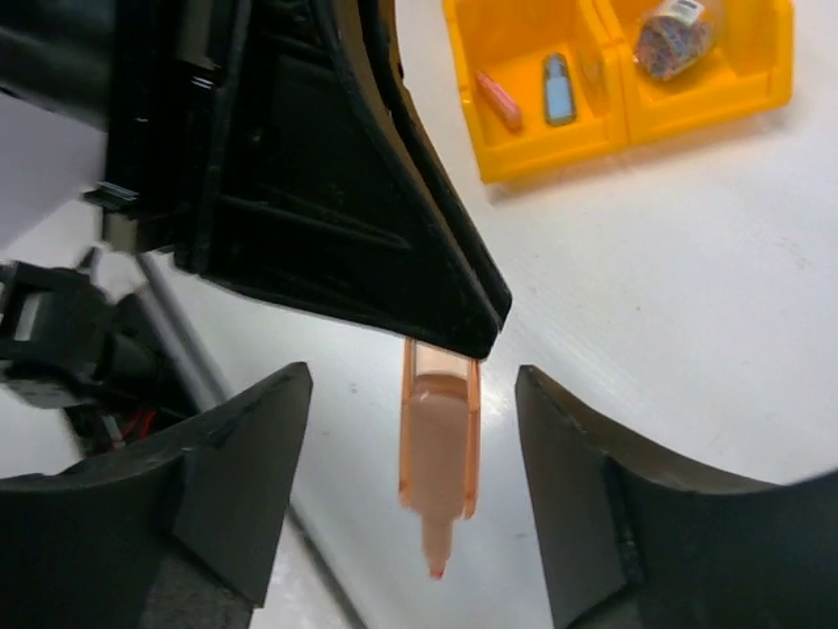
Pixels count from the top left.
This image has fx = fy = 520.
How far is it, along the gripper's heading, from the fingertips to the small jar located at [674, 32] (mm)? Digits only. 358
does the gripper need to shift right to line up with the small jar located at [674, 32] yes
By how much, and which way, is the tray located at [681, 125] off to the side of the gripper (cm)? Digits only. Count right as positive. 20.0
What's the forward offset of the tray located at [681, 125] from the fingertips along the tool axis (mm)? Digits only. 287
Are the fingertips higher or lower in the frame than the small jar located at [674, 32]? lower
